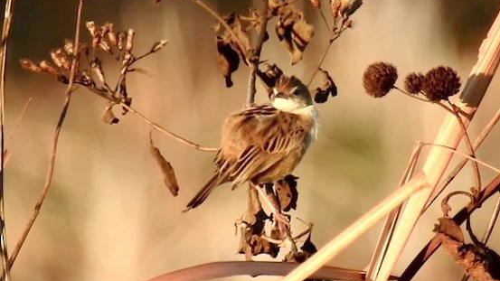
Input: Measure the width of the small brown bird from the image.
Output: 4.4 centimeters.
